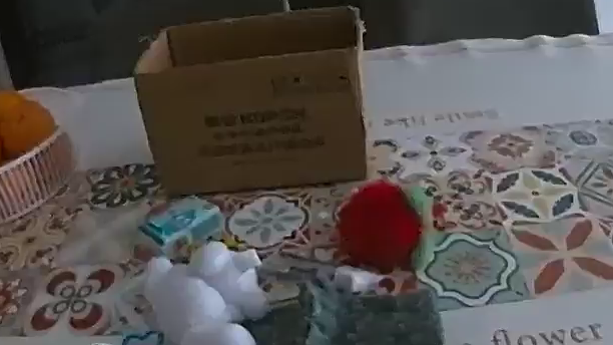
**Question:** Is it the cardboard box or the white plush toy seen at (203, 297) that's closer to the camera?
**Answer:** white plush toy

**Question:** Would you mind estimating how wide the cardboard box is (cm)?
**Answer:** 22.4

**Question:** dist the cardboard box seen at (253, 102) to the white plush toy seen at (203, 297) (cm)?
**Answer:** 22.0

